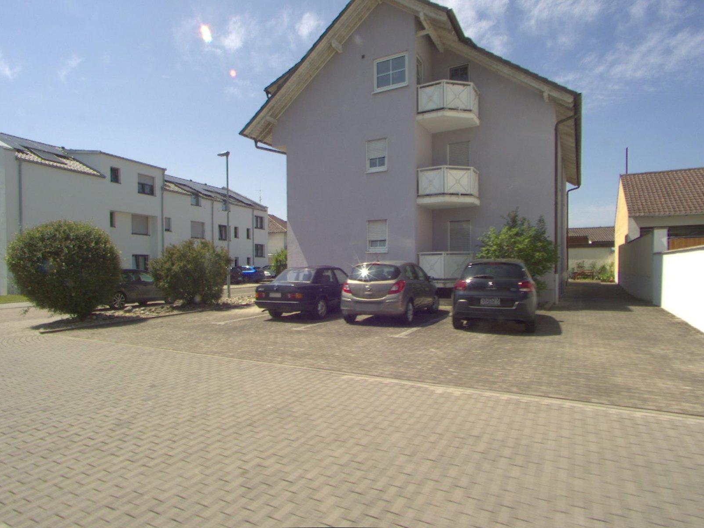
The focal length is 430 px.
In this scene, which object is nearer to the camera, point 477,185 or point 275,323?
point 275,323

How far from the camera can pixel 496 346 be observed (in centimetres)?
781

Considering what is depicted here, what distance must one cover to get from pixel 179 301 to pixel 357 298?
294 inches

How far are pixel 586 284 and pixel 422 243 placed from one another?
2032 centimetres

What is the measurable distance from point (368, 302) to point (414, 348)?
106 inches

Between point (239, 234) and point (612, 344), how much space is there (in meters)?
38.0

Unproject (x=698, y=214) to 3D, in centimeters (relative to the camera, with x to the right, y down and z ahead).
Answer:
(1661, -228, 2167)

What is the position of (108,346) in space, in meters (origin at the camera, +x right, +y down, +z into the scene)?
(-4.51, 1.48, 7.76)

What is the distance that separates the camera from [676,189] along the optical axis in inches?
968

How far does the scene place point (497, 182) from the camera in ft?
52.5

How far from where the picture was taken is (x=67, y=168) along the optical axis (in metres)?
25.6

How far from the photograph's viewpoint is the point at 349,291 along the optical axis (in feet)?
33.9

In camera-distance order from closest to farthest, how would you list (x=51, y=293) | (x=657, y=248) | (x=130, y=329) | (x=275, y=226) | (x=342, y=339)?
(x=342, y=339), (x=130, y=329), (x=51, y=293), (x=657, y=248), (x=275, y=226)

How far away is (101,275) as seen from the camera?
1115cm

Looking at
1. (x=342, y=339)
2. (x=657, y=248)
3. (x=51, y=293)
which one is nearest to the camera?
(x=342, y=339)

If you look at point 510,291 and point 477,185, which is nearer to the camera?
point 510,291

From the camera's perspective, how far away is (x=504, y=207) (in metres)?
15.9

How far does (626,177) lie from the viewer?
1084 inches

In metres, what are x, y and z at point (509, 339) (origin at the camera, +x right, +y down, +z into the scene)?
(2.99, 1.40, 8.38)

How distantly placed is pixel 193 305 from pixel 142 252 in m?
20.3

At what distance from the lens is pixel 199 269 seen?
14635 mm

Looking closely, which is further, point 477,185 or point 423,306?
point 477,185

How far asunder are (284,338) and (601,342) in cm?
590
